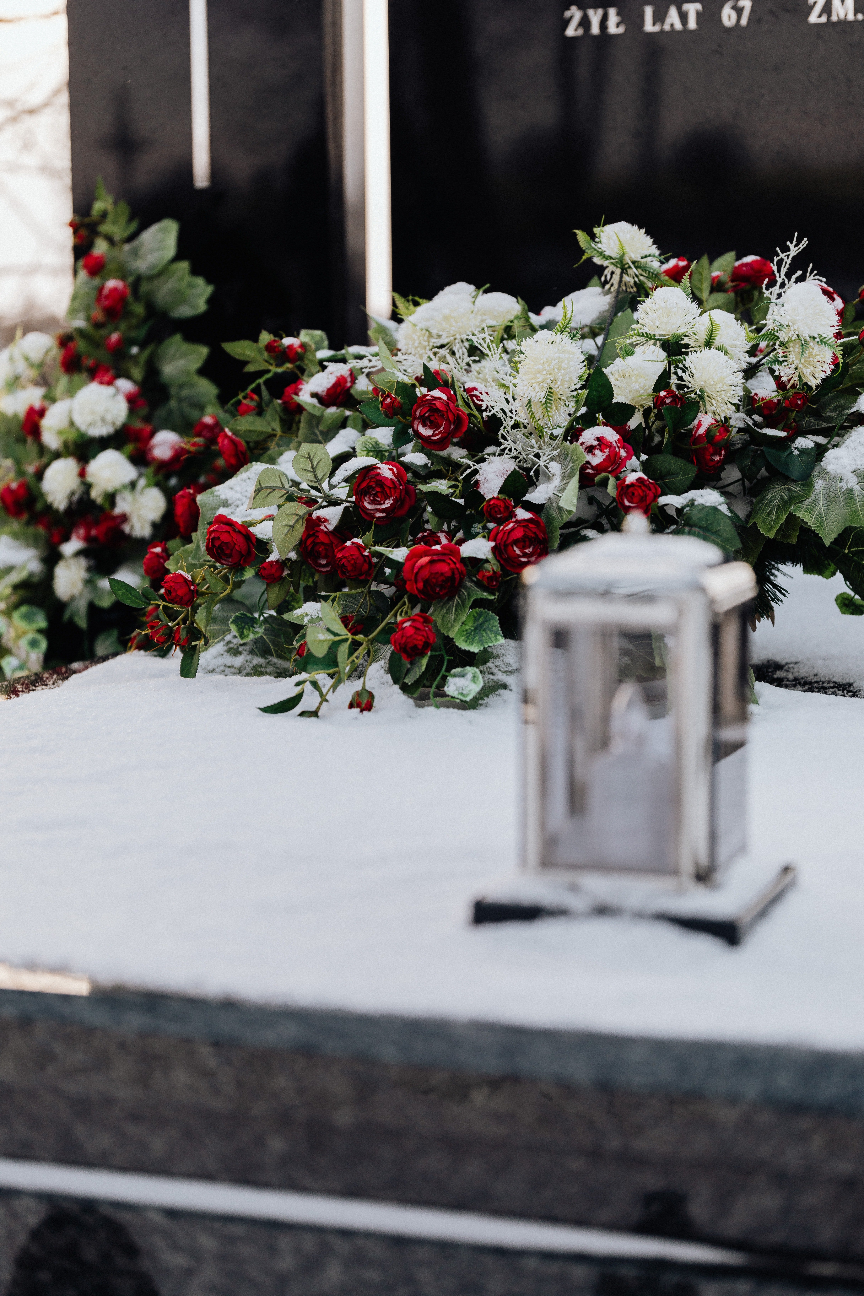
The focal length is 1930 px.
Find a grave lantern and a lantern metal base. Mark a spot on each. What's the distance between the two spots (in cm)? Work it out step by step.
Grave lantern: pixel (636, 709), depth ≈ 115.0 cm
Lantern metal base: pixel (648, 900), depth ≈ 115.8 cm
Difference in the image plane ≈ 11.5 cm
Depth difference = 115.8 − 115.0 = 0.8 cm
Total distance = √(difference in the image plane² + depth difference²) = √(11.5² + 0.8²) = 11.5 cm
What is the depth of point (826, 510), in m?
1.823
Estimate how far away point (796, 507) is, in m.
1.840
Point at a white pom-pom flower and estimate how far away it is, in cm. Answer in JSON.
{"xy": [549, 377], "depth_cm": 174.8}
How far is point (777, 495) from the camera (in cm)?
186.4
